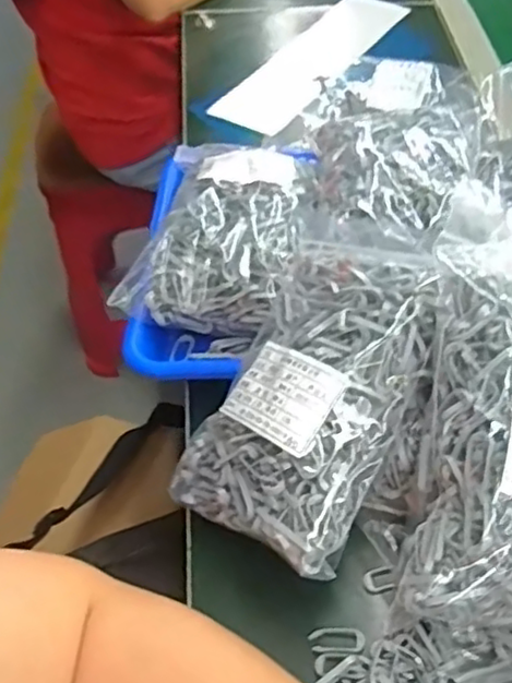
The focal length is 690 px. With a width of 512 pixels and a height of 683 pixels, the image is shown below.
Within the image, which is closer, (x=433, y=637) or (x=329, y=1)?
(x=433, y=637)

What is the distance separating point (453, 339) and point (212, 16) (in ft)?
2.145

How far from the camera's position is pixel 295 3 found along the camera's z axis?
0.892m

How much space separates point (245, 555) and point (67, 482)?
0.337 metres

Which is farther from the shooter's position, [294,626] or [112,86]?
[112,86]

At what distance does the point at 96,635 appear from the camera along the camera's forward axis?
1.018 ft

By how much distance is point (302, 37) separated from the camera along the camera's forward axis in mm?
826

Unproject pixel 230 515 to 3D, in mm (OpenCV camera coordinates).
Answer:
(-14, 100, 386)

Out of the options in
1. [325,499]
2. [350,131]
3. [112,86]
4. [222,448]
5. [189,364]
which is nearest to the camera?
[325,499]

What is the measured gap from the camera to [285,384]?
37.7 cm

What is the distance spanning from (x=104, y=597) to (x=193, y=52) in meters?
0.700

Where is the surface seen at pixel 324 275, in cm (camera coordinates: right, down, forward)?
(4.3, -3.8, 42.5)

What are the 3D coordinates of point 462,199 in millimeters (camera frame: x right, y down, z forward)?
(140, -94, 468)

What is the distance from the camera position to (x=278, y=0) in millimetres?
900

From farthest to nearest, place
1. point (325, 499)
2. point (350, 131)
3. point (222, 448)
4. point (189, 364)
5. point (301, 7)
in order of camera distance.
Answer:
point (301, 7) → point (350, 131) → point (189, 364) → point (222, 448) → point (325, 499)

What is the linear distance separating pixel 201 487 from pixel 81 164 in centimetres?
92.4

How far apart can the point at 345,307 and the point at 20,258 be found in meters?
1.447

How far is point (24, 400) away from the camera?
152.1 cm

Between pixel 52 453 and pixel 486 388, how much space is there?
0.520 metres

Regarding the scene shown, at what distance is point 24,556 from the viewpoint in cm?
33.4

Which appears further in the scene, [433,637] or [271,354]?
[271,354]

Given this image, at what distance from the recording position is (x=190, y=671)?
11.28 inches

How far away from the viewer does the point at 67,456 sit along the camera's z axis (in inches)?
28.62
